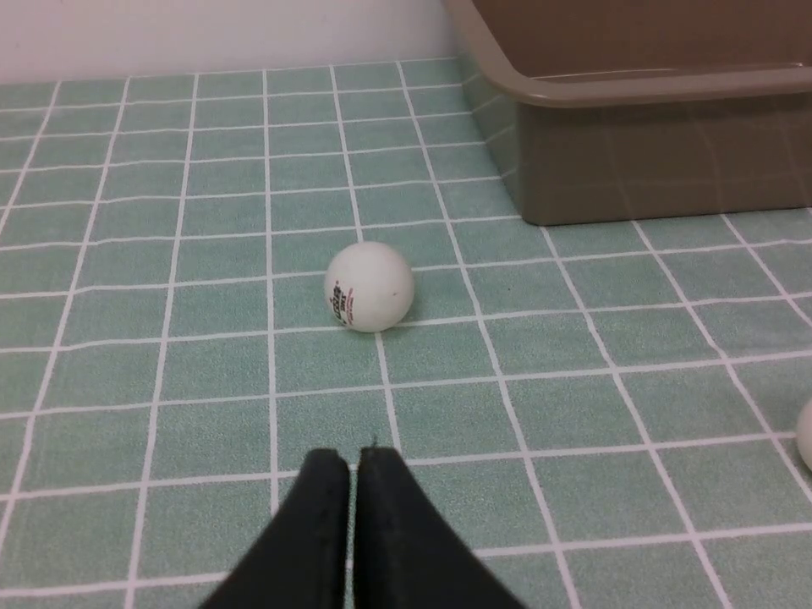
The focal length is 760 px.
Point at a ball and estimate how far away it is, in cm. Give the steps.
Position in the image: (368, 276)
Edge pixels: (324, 286), (414, 286)
Size in the image = 414 - 324 = 90 px
Actual size: about 3.8 cm
Distance from the camera = focal length * actual size / size in the image = 760 * 3.8 / 90 = 32.1 cm
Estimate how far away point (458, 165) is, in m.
0.449
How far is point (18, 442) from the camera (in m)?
0.291
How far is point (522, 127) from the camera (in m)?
0.347
